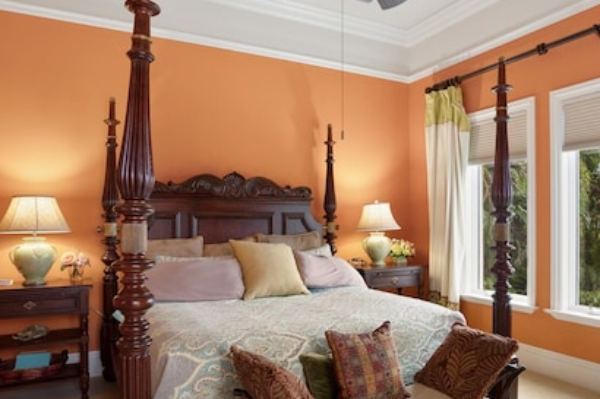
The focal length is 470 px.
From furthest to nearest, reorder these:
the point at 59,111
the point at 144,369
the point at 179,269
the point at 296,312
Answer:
the point at 59,111 → the point at 179,269 → the point at 296,312 → the point at 144,369

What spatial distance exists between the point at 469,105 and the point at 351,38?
1.48m

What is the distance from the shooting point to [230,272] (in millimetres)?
3334

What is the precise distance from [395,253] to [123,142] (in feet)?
11.4

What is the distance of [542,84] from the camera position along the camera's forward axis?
389 centimetres

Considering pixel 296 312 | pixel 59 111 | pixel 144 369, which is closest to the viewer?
pixel 144 369

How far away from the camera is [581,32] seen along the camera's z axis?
11.4ft

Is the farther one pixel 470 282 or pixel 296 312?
pixel 470 282

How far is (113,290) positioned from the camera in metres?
3.89

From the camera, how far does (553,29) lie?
3816 millimetres

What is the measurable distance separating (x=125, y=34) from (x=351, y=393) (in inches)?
143

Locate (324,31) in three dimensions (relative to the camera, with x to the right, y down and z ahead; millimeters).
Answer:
(270, -1742, 5030)

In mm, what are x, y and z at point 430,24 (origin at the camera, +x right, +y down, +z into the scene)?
(1392, -1838, 4983)

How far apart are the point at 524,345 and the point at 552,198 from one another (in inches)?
51.9

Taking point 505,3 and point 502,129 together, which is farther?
point 505,3

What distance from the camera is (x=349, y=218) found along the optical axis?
202 inches

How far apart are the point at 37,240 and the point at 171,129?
142 centimetres

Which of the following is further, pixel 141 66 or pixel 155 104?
pixel 155 104

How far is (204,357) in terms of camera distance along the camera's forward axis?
2068 millimetres

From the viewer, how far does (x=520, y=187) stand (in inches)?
165

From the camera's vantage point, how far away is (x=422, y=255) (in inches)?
205

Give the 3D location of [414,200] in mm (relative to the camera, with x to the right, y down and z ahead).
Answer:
(1352, 23, 5391)

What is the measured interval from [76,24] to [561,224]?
4.31 metres
